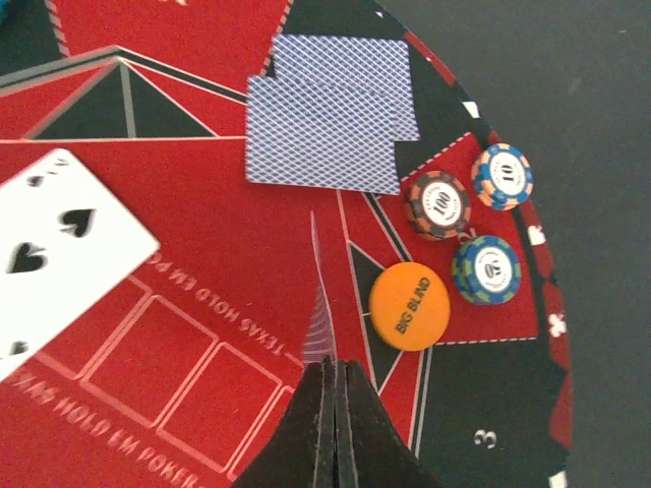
> For this image, determine the depth of the face-up spade card seen at 61,255. (in meters) Leave out the unit.
0.167
> Tell me if the orange Big Blind button seen at 409,306 is beyond 0.5 m from the camera.
No.
> Camera distance of the red mat seen at 203,334 in meters? Leave out the unit.
0.183
> For my depth test, please say which of point 524,195 and point 149,463 is the farther object.
point 524,195
